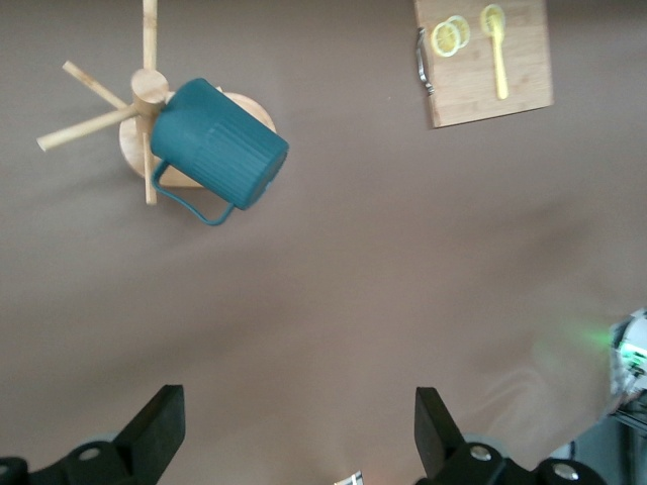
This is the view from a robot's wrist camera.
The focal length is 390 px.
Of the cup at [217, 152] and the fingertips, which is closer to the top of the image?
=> the cup at [217, 152]
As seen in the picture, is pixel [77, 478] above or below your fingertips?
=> below
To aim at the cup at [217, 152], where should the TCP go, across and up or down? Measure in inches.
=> left 3.2 in; up 5.0 in
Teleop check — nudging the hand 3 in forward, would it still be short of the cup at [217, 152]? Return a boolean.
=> true
